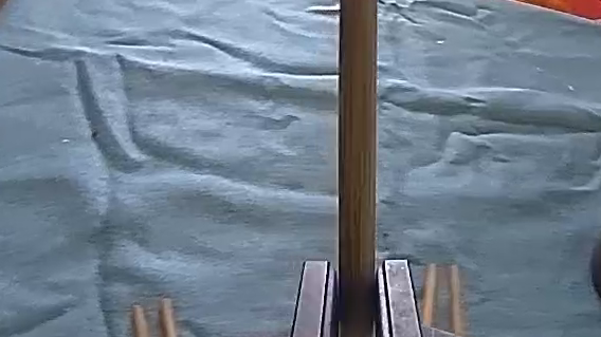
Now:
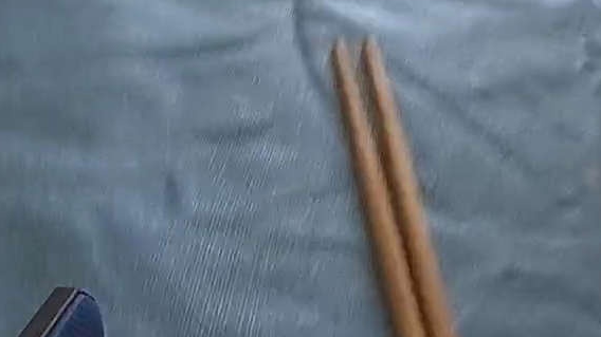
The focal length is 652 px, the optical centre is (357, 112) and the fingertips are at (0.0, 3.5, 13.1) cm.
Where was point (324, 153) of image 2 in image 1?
out of view
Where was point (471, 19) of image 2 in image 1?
[272, 249]
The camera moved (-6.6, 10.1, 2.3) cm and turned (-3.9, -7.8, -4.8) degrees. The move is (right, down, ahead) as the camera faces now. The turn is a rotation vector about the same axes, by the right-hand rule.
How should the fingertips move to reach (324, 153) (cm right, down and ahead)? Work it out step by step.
Match in image 1: out of view, so can't triangulate
Depth by eye ≈ 25.6 cm
Right of the camera = (x - centre x) * depth / focal length = (324 - 357) * 25.6 / 652 = -1.3 cm
Down from the camera = (y - centre y) * depth / focal length = (153 - 112) * 25.6 / 652 = 1.6 cm
Offset = (right, down, depth) - fingertips = (-1.3, 1.6, 25.6) - (0.0, 3.5, 13.1) = (-1.3, -1.9, 12.5) cm
Between the fingers? no
